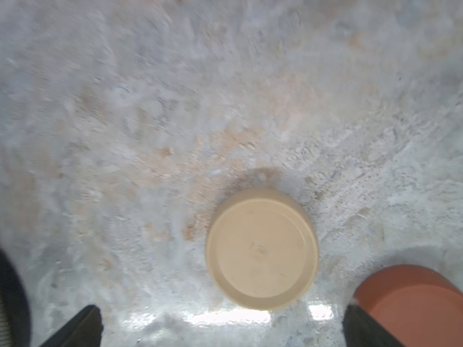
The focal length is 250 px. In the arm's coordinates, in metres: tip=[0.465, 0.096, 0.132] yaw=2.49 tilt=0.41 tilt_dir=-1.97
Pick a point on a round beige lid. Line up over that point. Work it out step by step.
Round beige lid: at (261, 249)
Where the gripper would land: (241, 240)
Gap right in the image: about 0.015 m
Gap up in the image: about -0.006 m
Image right, in the arm's axes = (cos(yaw), sin(yaw)) = (cos(2.49), sin(2.49)) = (-0.795, 0.606)
Image up, in the arm's axes = (-sin(yaw), cos(yaw)) = (-0.606, -0.795)
Move = gap right * image right + gap up * image up = 0.015 * (-0.795, 0.606) + (-0.006) * (-0.606, -0.795) = (-0.008, 0.014) m
Goal = tip + move = (0.465, 0.096) + (-0.008, 0.014) = (0.457, 0.110) m
Length of the move = sqrt((-0.008)^2 + 0.014^2) = 0.016 m
Lined up already (within 0.02 m)? 0.016 < 0.02, so yes
